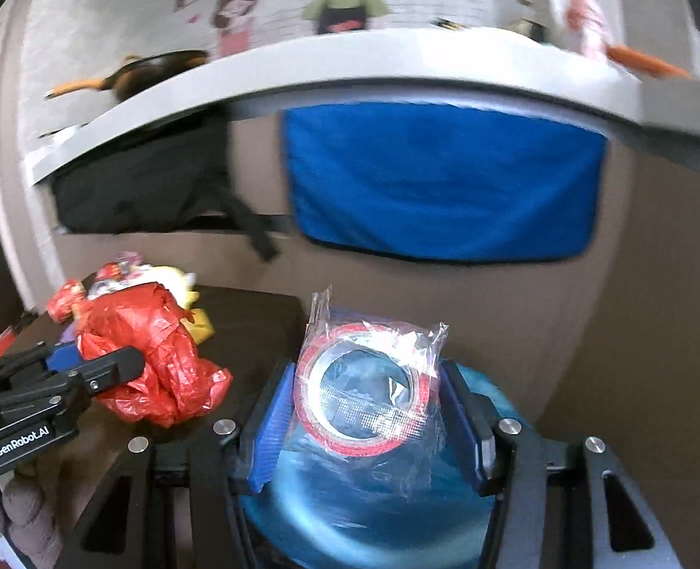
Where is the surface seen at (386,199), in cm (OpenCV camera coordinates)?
(3.8, -9.0, 31.7)

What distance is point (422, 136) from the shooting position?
0.275 meters

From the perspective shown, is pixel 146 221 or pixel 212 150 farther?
pixel 146 221

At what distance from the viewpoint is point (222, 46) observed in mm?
748

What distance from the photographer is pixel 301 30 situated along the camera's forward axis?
0.686 m

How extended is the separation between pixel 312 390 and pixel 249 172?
1.075ft

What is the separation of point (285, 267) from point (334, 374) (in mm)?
320

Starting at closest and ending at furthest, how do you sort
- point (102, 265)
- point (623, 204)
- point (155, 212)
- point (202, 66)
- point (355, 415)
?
point (355, 415)
point (623, 204)
point (202, 66)
point (155, 212)
point (102, 265)

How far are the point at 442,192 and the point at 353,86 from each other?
149 millimetres

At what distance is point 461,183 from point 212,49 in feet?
3.435

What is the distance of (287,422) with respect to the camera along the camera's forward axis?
0.098m

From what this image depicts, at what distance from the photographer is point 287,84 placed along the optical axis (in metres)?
0.270

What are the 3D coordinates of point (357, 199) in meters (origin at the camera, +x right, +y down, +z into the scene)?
(0.008, -0.092, 0.324)

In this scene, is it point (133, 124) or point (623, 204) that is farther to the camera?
point (133, 124)

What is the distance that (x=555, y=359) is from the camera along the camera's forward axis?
14.54 inches

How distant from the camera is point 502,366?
400mm

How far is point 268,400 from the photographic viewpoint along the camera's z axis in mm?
87

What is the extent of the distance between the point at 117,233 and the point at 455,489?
67.9cm

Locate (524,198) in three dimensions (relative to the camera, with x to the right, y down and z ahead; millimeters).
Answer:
(181, -90, 274)

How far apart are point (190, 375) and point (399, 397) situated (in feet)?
0.402

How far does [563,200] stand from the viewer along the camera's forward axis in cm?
26.1

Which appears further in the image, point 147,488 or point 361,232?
point 361,232

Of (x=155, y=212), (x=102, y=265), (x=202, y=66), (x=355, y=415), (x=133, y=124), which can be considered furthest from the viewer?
(x=102, y=265)
